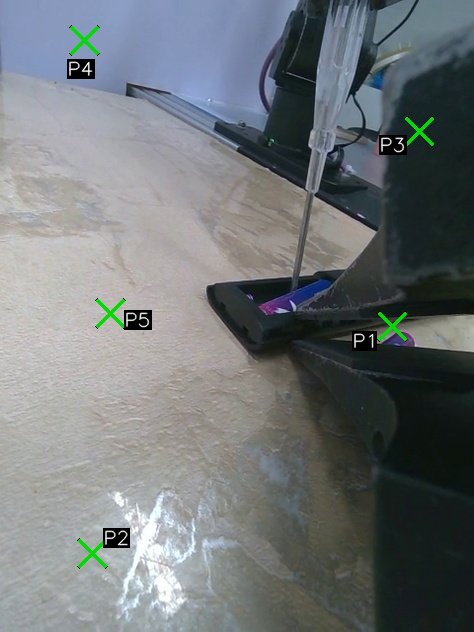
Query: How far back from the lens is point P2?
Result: Approx. 75 millimeters.
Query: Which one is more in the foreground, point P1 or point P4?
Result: Point P1.
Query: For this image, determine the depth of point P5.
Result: Approx. 137 millimeters.
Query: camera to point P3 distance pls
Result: Approx. 32 millimeters.
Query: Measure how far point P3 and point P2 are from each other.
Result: Approx. 88 millimeters.
